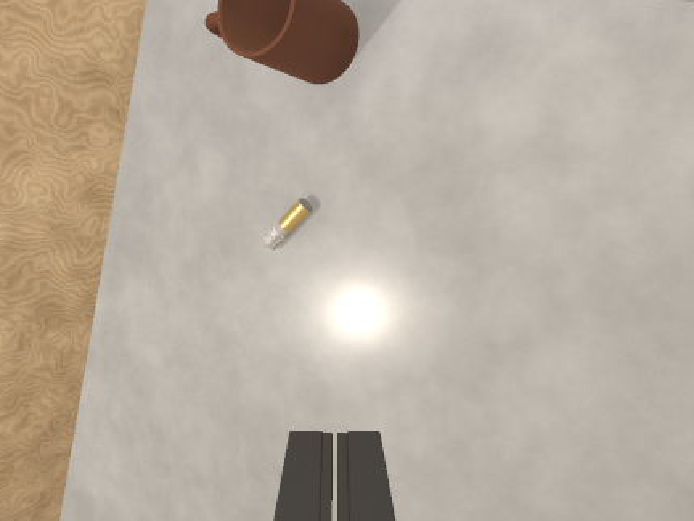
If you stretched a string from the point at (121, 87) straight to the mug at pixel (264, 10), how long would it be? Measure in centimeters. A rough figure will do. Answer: Approximately 53 centimeters.
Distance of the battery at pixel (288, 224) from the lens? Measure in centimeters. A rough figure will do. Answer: About 42 centimeters from the camera.
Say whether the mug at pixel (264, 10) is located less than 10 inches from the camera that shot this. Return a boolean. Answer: false
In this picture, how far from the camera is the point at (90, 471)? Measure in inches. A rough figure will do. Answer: 24 inches.
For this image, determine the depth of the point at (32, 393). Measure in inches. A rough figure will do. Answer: The camera is 34 inches from the point at (32, 393).
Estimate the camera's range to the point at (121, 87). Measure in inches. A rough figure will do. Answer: Close to 32 inches.
